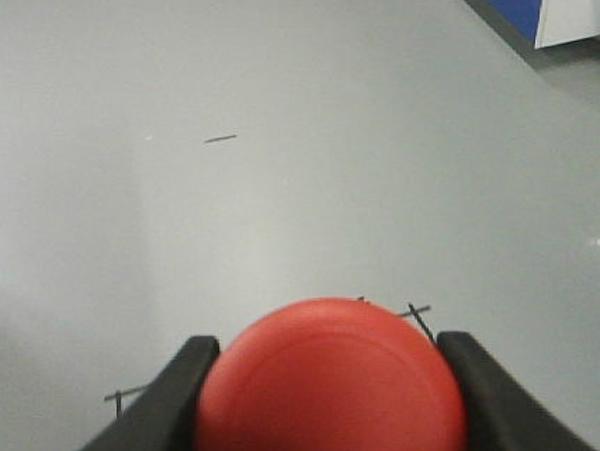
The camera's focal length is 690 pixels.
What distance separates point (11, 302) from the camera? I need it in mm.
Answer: 1513 millimeters
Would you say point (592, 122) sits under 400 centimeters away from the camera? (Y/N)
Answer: Y
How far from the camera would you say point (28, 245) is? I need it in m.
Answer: 1.639 meters
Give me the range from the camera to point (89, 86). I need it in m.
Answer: 2.120 meters
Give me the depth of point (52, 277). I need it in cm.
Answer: 155.6 centimeters
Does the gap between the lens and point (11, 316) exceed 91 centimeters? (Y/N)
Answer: Y
